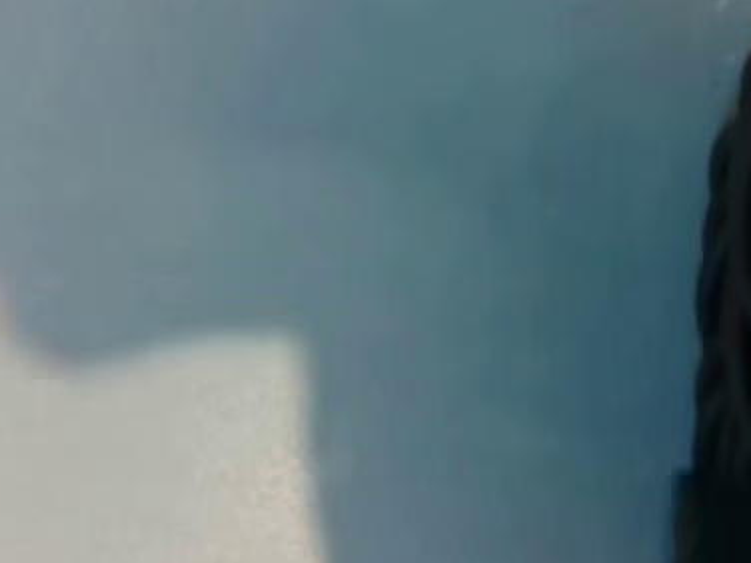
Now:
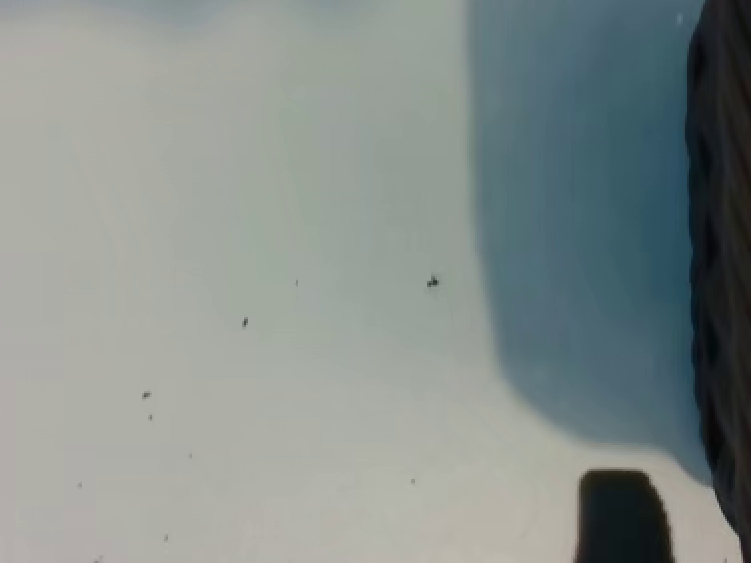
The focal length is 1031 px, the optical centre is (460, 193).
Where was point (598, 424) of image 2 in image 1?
out of view
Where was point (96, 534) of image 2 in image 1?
out of view
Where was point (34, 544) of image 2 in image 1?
out of view
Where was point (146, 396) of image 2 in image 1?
out of view
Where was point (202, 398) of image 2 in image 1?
out of view
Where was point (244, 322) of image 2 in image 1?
out of view
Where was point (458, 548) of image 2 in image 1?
out of view
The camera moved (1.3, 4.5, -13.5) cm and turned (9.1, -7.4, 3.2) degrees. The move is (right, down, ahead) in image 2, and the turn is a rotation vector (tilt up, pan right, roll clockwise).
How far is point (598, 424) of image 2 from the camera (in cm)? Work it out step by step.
Match in image 1: out of view, so can't triangulate
Estimated depth ≈ 25.4 cm
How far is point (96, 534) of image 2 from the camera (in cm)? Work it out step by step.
Match in image 1: out of view, so can't triangulate
Estimated depth ≈ 22.6 cm
